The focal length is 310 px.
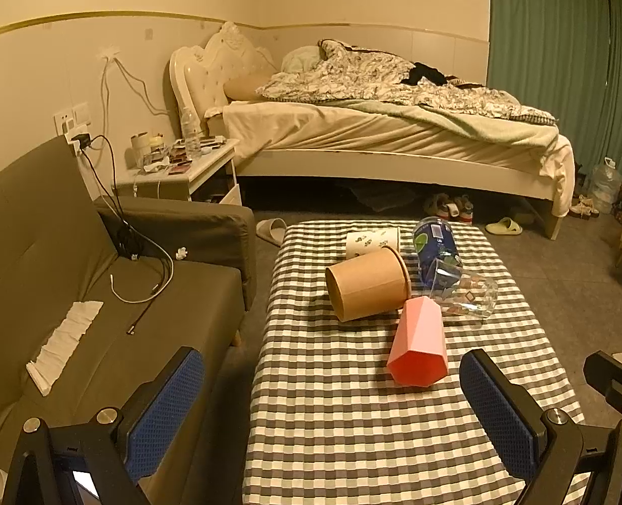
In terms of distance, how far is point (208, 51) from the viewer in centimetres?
146.1

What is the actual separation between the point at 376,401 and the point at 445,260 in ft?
0.735

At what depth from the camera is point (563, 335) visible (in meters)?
0.904

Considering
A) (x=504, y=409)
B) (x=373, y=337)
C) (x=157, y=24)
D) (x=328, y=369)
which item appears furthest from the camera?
(x=157, y=24)

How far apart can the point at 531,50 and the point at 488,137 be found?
6.882 feet

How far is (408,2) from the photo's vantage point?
6.477ft

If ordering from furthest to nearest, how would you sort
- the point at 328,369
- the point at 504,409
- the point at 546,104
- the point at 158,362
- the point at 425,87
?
1. the point at 546,104
2. the point at 425,87
3. the point at 158,362
4. the point at 328,369
5. the point at 504,409

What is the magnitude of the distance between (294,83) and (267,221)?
0.760 metres

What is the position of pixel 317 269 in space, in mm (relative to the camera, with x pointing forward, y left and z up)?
(488, -10, -27)

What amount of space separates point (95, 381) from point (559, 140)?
2058mm

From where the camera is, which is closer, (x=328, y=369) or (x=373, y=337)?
(x=328, y=369)

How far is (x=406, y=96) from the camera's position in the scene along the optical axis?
135.1 cm

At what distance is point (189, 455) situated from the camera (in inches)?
18.77

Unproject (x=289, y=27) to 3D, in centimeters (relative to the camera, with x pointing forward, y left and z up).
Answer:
(229.7, 23.3, 206.0)

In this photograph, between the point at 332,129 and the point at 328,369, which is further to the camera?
the point at 332,129

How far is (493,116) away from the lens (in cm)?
122.2

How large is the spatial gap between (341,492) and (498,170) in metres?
1.545

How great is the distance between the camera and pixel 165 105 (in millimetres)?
1310

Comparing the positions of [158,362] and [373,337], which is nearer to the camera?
[373,337]

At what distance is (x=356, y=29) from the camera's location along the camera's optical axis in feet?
7.322

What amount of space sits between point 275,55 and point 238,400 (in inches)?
111.01

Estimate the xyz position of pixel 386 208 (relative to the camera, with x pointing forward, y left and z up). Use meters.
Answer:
(1.713, -0.426, 0.253)

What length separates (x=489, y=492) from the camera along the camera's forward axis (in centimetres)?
19.6
